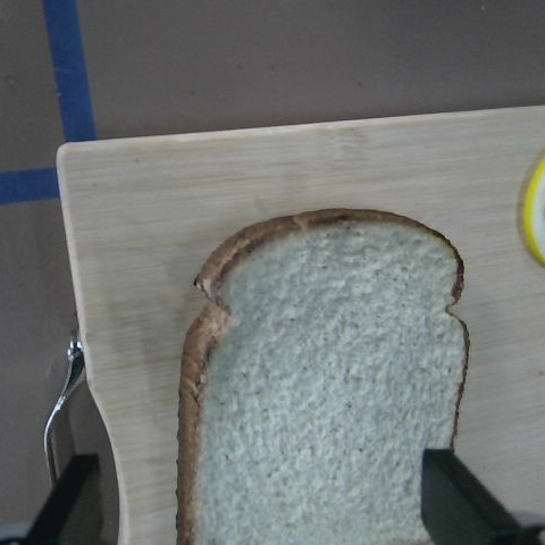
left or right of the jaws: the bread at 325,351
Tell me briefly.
The bread at 325,351? right.

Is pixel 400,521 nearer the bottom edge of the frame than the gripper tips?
Yes.

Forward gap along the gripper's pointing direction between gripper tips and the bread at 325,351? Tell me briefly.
Approximately 2.4 centimeters.

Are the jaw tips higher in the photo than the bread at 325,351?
No.

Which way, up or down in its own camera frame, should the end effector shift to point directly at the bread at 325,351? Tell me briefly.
Needs to go up.

